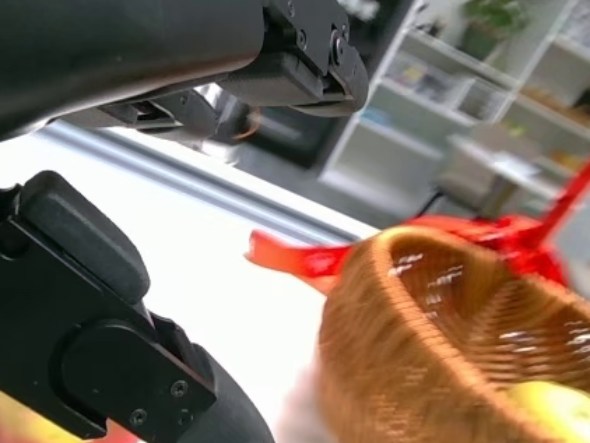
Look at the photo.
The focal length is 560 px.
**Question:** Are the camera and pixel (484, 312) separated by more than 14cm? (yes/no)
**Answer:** Yes

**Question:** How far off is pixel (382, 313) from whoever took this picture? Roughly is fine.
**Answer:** Around 21cm.

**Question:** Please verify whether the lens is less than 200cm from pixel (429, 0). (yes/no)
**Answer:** No

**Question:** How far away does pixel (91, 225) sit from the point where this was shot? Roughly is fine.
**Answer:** The camera is 9cm from pixel (91, 225).

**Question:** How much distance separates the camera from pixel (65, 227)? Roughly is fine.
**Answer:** 9cm or so.

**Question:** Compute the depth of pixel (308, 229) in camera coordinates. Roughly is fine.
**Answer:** Somewhere near 58cm.

